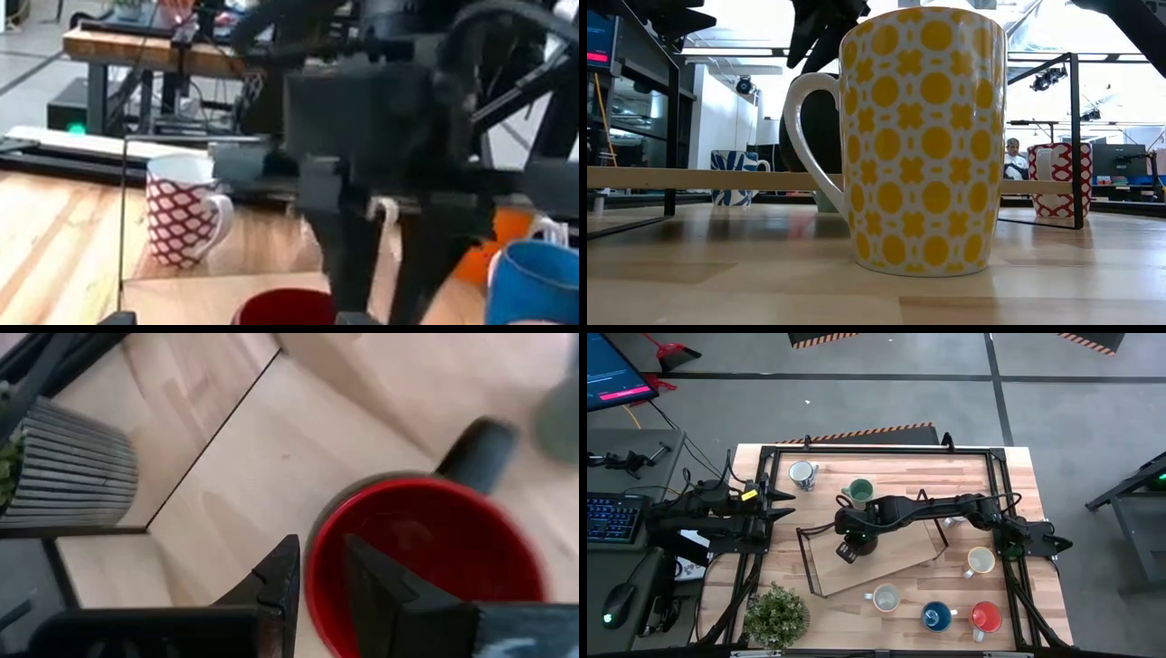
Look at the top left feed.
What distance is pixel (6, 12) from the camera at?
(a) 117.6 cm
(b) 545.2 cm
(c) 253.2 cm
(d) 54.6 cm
b
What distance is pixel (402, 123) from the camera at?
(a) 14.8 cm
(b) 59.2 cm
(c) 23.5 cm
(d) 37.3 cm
c
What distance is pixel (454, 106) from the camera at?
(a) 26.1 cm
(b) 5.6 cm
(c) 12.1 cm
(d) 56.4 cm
a
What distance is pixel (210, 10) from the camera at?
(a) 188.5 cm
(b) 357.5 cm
a
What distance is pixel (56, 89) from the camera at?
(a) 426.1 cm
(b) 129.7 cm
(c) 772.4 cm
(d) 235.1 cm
a
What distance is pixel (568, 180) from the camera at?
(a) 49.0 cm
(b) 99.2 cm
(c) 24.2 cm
c
